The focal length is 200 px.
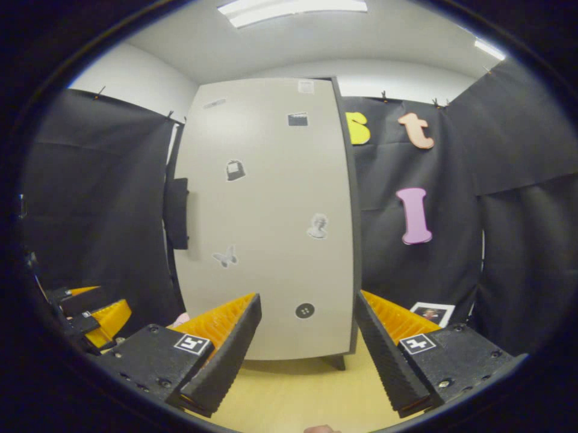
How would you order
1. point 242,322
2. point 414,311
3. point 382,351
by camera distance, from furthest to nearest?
point 414,311, point 242,322, point 382,351

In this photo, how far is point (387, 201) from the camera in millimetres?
851

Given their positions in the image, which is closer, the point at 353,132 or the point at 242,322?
the point at 242,322

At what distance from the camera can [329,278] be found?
370 millimetres

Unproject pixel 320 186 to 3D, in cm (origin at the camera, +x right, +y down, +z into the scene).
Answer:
(6.3, -6.9, 38.5)

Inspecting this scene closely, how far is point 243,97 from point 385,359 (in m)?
0.574

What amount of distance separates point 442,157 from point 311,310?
1.068 meters

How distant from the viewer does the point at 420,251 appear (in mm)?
778

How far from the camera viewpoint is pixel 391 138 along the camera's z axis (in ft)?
2.864

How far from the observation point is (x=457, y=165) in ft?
2.373

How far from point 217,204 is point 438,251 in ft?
3.274

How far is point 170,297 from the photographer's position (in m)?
0.937

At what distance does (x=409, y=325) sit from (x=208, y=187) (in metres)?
0.415

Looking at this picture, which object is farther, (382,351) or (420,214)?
(420,214)

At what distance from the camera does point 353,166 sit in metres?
0.380

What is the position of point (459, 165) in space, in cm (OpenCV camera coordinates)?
(93.6, -33.9, 71.8)

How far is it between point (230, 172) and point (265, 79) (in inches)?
13.08

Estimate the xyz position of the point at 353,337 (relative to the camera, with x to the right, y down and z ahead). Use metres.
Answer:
(0.148, 0.327, 0.356)

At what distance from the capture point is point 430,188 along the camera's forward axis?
0.775 meters

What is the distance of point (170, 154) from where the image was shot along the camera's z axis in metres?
1.047

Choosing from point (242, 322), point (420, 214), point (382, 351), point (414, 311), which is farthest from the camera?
point (420, 214)

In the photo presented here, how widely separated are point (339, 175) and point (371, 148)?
692 mm

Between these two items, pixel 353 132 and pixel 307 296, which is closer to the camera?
pixel 307 296
